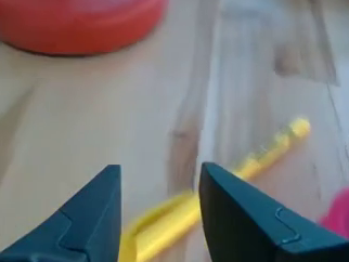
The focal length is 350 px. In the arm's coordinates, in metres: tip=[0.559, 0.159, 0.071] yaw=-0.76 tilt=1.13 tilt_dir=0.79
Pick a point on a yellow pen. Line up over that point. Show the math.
Yellow pen: at (176, 222)
Spot straight below the gripper: (143, 258)
Error right in the image ≈ 0.015 m
Error up in the image ≈ 0.017 m
Image right, in the arm's axes = (cos(yaw), sin(yaw)) = (cos(-0.76), sin(-0.76)) = (0.725, -0.689)
Image up, in the arm's axes = (-sin(yaw), cos(yaw)) = (0.689, 0.725)
Move = error right × image right + error up × image up = 0.015 × (0.725, -0.689) + 0.017 × (0.689, 0.725) = (0.023, 0.002) m
Target = tip + move = (0.559, 0.159) + (0.023, 0.002) = (0.582, 0.161) m
Distance to move = √(0.023² + 0.002²) = 0.023 m
Already lined up (within 0.02 m)? 0.023 ≥ 0.02, so no
